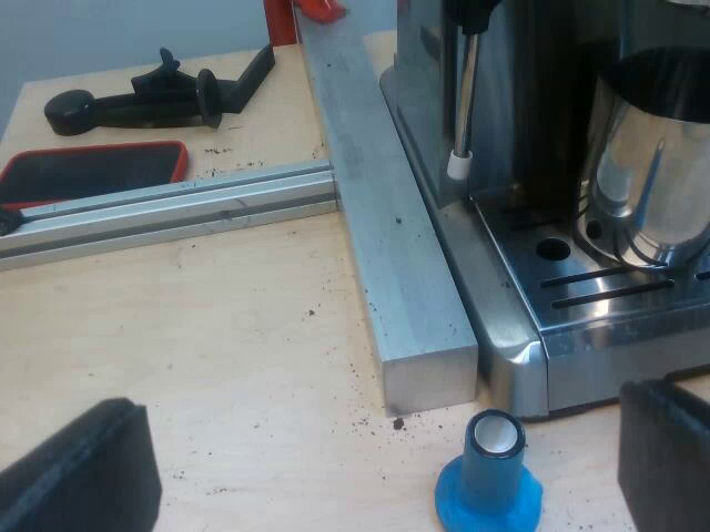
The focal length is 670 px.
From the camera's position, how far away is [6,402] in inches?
15.78

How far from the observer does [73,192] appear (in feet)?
1.71

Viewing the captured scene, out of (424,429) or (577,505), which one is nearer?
(577,505)

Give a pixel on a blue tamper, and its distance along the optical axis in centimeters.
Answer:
(493, 479), 28.7 centimeters

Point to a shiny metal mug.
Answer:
(649, 166)

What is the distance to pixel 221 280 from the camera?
0.46 meters

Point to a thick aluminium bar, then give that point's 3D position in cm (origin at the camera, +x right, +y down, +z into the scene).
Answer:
(389, 222), at (1.6, -3.7, 41.3)

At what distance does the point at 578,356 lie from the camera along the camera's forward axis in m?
0.33

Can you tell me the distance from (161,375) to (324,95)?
0.800ft

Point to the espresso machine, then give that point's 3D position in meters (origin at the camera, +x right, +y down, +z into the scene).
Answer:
[445,68], at (0.042, -0.111, 0.349)

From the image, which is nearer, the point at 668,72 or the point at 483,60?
the point at 668,72

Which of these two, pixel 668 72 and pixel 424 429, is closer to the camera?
pixel 668 72

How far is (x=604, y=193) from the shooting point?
13.62 inches

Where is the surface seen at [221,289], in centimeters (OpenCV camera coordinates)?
(-9.6, 0.5, 45.4)

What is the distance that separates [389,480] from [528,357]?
0.313 feet

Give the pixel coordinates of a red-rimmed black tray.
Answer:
(93,172)

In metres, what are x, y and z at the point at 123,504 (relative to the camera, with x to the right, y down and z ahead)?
(-0.038, 0.035, 0.108)

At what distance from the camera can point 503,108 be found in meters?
0.37

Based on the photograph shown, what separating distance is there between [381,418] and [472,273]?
9.5 cm

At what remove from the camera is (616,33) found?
0.33 metres

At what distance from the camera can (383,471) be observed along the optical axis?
0.35 meters

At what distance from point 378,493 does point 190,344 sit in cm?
15.7
